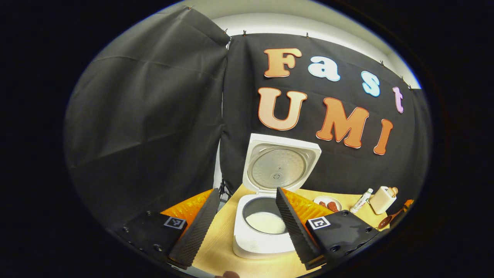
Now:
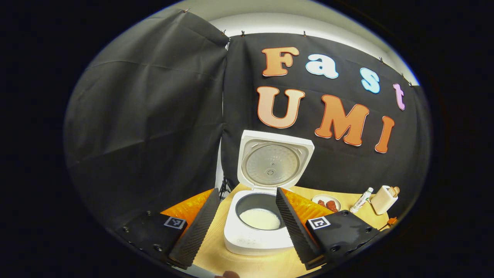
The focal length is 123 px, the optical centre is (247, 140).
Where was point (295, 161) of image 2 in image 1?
[301, 165]
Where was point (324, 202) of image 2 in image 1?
[325, 203]
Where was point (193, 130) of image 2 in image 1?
[192, 131]
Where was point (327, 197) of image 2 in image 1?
[328, 199]
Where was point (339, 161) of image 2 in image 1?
[339, 163]
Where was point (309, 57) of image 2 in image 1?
[312, 59]
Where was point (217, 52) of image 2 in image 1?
[218, 51]
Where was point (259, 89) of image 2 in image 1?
[260, 90]
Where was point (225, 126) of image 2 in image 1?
[224, 128]
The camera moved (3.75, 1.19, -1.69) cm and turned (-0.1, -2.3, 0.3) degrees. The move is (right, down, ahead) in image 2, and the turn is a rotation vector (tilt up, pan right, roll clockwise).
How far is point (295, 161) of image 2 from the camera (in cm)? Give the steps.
In image 1: (301, 165)
Lens distortion: too large to triangulate
Depth ≈ 39.1 cm
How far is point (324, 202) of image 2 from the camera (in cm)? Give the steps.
In image 1: (325, 203)
Lens distortion: too large to triangulate
Depth ≈ 52.6 cm
